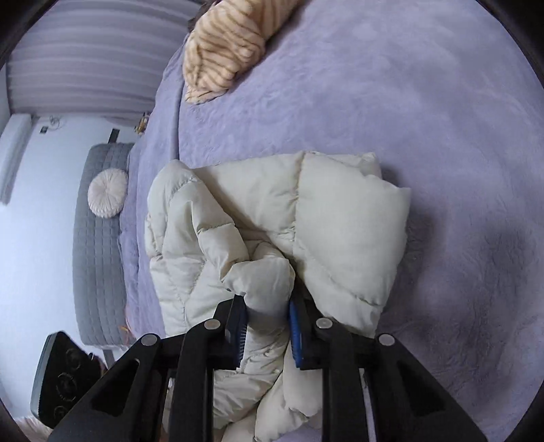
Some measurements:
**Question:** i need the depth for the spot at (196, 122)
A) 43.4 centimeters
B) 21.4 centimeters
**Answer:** A) 43.4 centimeters

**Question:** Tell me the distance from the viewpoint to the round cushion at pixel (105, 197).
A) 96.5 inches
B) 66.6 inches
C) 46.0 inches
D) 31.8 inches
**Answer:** C) 46.0 inches

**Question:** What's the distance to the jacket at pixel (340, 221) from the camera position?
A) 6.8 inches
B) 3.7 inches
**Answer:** B) 3.7 inches

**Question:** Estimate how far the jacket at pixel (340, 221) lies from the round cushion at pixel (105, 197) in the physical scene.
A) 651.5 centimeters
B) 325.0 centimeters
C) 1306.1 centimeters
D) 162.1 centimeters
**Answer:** D) 162.1 centimeters

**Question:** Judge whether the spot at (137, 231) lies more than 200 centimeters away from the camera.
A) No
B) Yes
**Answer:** A) No

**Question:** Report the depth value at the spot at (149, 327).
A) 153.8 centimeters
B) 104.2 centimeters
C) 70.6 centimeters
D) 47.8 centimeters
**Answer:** C) 70.6 centimeters

